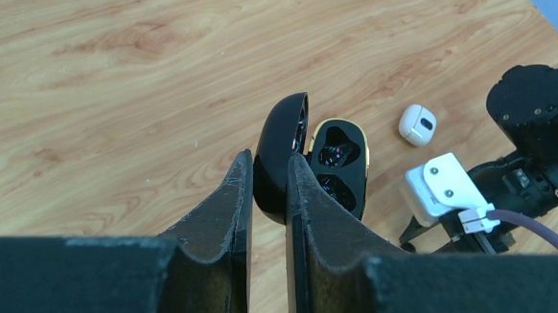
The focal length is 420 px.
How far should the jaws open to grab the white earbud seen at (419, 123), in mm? About 44 millimetres
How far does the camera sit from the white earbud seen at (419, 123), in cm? About 52.7 centimetres
